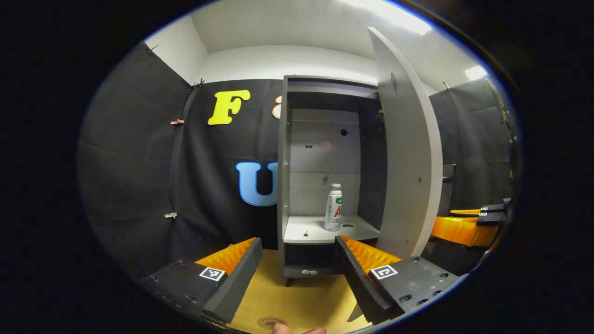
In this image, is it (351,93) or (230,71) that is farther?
(230,71)

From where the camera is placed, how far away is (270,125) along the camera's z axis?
0.928 m

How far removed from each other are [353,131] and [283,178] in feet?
1.719

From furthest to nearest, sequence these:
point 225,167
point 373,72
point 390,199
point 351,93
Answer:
point 373,72
point 225,167
point 351,93
point 390,199

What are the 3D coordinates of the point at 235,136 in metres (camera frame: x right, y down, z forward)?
(-0.393, -0.239, 0.893)

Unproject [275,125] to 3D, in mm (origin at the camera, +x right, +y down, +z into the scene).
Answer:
(-127, -321, 934)

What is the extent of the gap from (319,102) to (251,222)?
0.872 meters

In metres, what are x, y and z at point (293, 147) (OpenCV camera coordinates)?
(-0.008, -0.120, 0.734)

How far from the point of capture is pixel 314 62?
1023 millimetres

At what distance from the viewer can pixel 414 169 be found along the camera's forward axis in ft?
0.989

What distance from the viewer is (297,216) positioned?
2.302ft

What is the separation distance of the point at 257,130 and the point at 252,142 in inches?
3.84

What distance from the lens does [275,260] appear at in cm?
70.8

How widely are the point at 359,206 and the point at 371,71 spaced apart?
1.517 meters

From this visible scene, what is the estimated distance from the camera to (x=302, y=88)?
0.475 metres

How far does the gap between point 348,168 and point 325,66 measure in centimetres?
110.3

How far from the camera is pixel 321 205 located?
72.7cm

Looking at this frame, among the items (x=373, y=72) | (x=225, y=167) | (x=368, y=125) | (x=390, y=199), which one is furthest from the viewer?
(x=373, y=72)

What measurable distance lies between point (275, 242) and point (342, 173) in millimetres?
663

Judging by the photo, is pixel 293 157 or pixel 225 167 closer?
pixel 293 157

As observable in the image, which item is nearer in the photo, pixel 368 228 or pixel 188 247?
pixel 368 228

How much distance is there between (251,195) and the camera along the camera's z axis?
0.876 meters

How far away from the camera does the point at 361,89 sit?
47.4 centimetres
